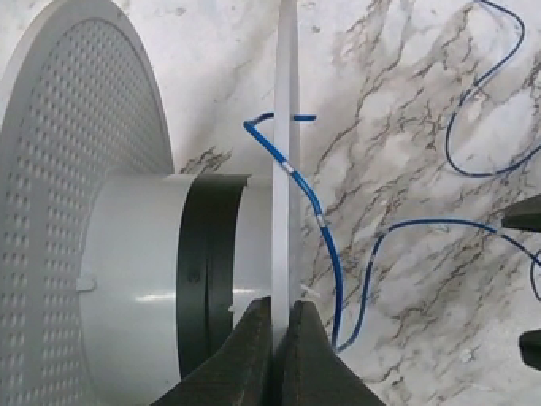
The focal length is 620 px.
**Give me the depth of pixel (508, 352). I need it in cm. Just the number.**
31.4

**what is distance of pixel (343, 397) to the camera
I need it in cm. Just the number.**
8.5

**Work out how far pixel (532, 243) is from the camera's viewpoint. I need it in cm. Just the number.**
31.9

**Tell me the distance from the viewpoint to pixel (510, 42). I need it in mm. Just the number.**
332

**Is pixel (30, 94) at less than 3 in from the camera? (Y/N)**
N

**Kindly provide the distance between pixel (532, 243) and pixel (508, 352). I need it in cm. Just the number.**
5.9

